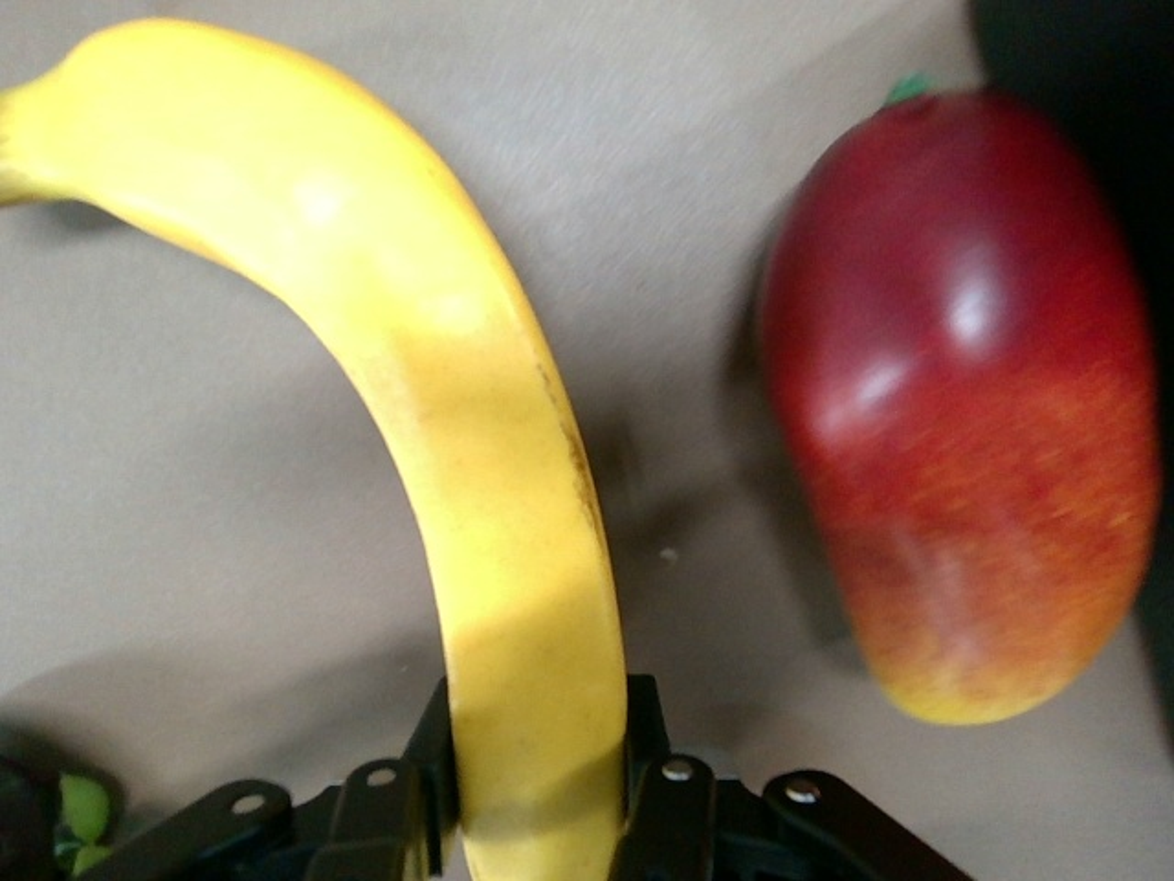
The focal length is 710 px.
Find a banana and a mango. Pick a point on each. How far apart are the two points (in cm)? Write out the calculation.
Banana: pixel (498, 478), depth ≈ 12.5 cm
Mango: pixel (963, 393), depth ≈ 10.8 cm
Gap across the image ≈ 7.5 cm
Depth gap = 12.5 - 10.8 = 1.7 cm
Distance = √(gap across the image² + depth gap²) = √(7.5² + 1.7²) = 7.7 cm
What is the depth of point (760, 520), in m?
0.17
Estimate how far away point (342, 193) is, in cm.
11.3
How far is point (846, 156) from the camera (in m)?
0.12
